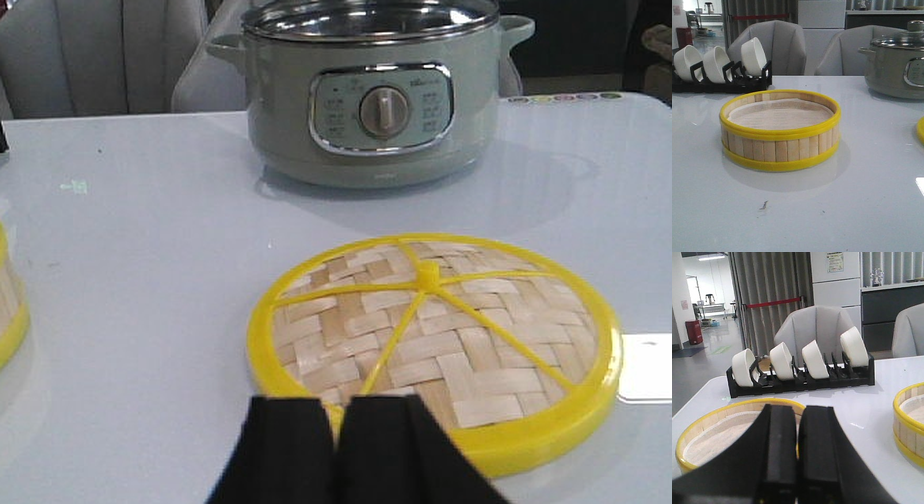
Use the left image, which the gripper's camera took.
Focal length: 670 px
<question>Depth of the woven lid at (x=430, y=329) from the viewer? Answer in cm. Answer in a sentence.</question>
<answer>The camera sees the woven lid at (x=430, y=329) at a depth of 36.4 centimeters.</answer>
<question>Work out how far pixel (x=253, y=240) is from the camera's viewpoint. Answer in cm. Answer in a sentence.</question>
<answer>Pixel (x=253, y=240) sits 54.6 centimeters from the camera.</answer>
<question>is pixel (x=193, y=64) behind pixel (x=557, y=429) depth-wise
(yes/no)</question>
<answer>Yes</answer>
